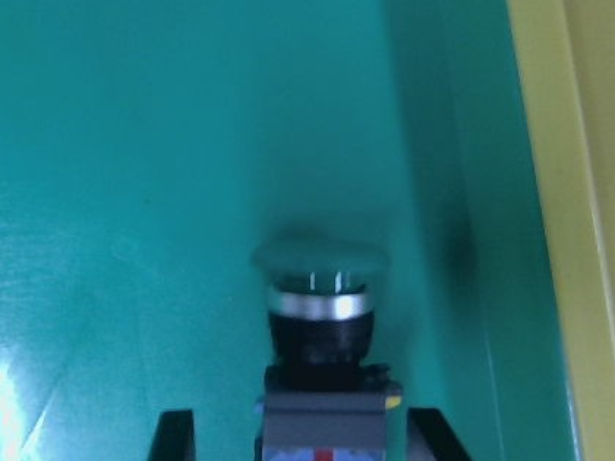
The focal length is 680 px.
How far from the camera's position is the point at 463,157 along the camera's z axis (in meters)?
0.21

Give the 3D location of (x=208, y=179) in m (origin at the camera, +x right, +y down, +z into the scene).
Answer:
(-0.031, -0.016, 0.209)

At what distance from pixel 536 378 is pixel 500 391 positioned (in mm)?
15

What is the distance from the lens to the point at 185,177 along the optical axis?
0.683 feet

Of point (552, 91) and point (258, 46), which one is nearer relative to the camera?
point (552, 91)

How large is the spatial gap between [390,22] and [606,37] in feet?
0.22

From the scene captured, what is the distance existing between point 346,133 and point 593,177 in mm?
76

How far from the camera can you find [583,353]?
0.615ft

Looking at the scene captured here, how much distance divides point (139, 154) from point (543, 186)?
0.12 metres

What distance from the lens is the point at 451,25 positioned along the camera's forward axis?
209 millimetres

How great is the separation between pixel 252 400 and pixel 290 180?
6.9cm

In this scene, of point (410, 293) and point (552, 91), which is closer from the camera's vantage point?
point (552, 91)

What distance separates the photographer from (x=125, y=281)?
0.21 meters

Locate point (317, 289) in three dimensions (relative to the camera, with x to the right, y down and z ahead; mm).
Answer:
(2, 15, 177)

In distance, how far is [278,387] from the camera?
0.595 ft

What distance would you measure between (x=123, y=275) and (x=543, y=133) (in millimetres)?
128

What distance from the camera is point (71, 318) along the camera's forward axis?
0.680 feet

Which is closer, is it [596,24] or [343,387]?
[343,387]

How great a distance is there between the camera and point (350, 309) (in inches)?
6.97

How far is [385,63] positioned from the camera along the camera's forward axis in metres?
0.21

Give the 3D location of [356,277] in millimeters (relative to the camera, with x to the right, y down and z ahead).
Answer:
(13, 13, 185)
